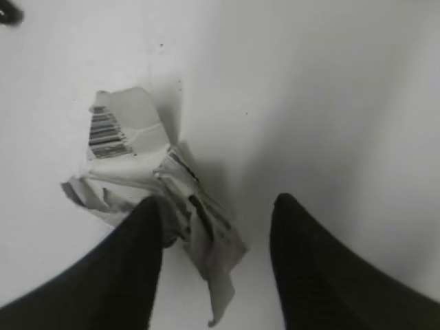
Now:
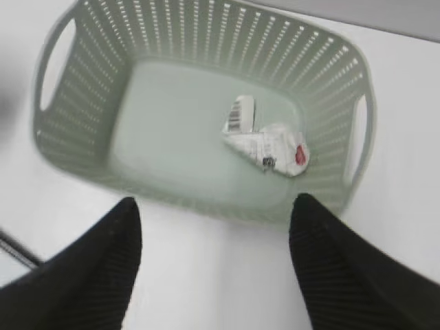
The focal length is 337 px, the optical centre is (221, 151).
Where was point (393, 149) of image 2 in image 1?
out of view
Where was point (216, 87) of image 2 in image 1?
out of view
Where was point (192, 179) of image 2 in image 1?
out of view
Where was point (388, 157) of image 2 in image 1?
out of view
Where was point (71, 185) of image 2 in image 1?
out of view
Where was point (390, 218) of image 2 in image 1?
out of view
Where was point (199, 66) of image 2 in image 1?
out of view
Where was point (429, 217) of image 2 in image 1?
out of view
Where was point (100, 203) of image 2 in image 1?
out of view
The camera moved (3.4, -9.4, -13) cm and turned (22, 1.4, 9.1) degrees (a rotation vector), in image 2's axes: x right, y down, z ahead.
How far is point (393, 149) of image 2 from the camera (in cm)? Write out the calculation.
In image 1: out of view, so can't triangulate
Depth by eye ≈ 30.8 cm
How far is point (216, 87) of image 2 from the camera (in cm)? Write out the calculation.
In image 1: out of view, so can't triangulate
Depth by eye ≈ 30.2 cm
